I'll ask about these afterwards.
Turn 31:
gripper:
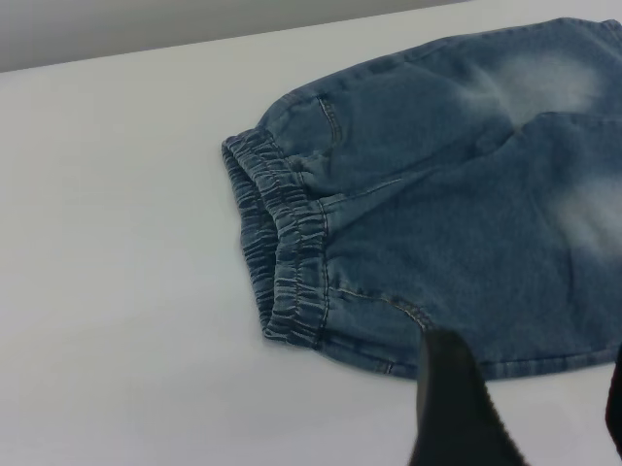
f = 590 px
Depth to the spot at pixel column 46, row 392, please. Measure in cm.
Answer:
The spot at pixel column 46, row 392 sits about 45.4 cm away.
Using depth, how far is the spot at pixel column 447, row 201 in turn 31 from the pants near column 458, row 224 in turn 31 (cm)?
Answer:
Looks like 2.7 cm.
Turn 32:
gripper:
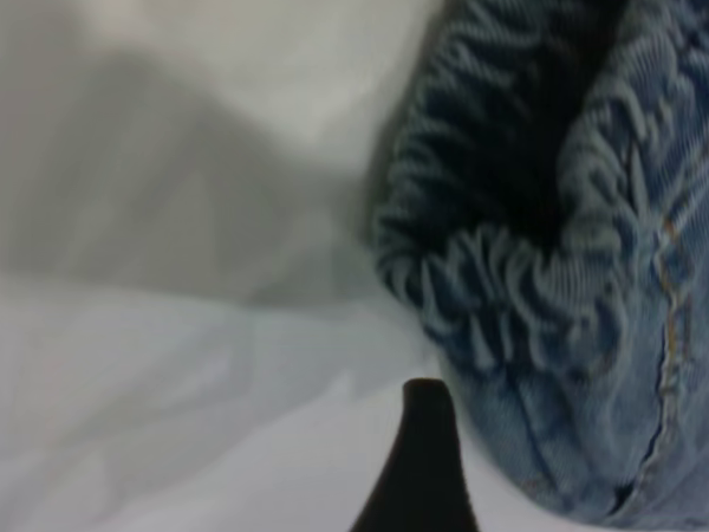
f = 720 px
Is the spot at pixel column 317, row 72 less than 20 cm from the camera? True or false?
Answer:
True
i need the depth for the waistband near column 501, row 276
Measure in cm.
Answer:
11.7 cm or so.
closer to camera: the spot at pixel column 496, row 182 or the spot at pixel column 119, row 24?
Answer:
The spot at pixel column 119, row 24 is closest.
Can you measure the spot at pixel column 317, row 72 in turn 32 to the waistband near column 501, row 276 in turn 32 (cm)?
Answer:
About 4.4 cm.
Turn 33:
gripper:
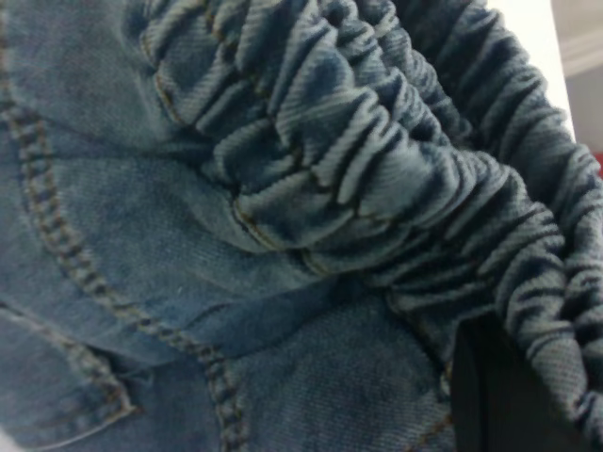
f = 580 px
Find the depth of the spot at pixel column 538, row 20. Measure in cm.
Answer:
The depth is 72.9 cm.
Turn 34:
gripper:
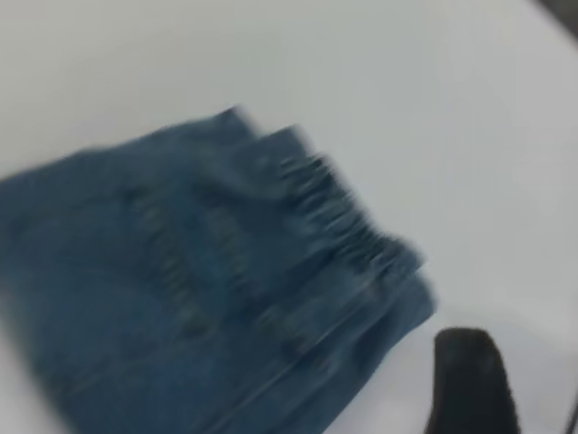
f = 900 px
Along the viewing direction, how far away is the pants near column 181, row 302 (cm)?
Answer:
The pants near column 181, row 302 sits about 60.3 cm away.
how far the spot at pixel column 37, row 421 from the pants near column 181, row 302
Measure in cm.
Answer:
It comes to 11.3 cm.
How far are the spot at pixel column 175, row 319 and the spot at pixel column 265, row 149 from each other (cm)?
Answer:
About 16.5 cm, straight-line.
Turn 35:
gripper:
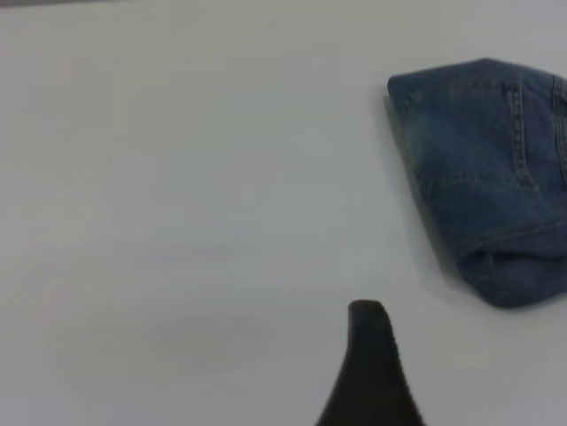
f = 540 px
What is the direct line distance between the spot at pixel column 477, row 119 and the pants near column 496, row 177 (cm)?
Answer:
~7.3 cm
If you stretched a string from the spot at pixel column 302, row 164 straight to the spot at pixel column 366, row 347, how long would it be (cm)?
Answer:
That's roughly 45.0 cm.
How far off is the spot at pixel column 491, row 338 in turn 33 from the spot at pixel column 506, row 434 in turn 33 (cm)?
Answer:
It comes to 3.3 cm.
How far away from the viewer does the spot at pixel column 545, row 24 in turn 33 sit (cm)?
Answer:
Estimated at 74.1 cm.
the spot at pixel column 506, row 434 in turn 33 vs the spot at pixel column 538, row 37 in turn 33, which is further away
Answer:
That's the spot at pixel column 538, row 37 in turn 33.
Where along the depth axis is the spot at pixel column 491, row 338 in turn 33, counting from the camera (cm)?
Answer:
I'd estimate 11.5 cm.
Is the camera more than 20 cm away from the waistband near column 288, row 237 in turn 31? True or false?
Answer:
True
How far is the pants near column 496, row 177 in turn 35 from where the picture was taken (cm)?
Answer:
The camera is 52.5 cm from the pants near column 496, row 177 in turn 35.
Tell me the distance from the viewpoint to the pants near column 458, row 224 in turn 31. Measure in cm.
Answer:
Maybe 52.6 cm.
